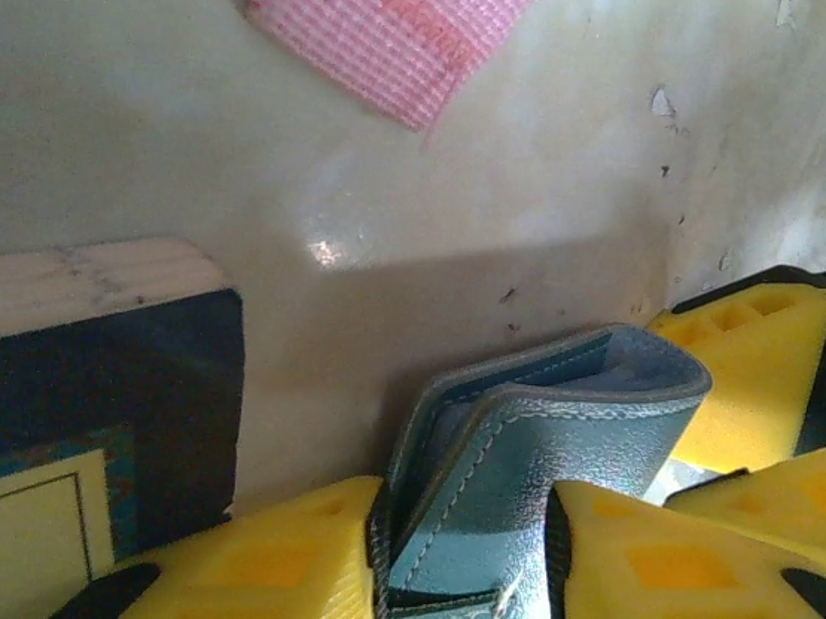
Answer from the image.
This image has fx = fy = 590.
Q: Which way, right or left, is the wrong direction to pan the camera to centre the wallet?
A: left
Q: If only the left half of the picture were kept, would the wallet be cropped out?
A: yes
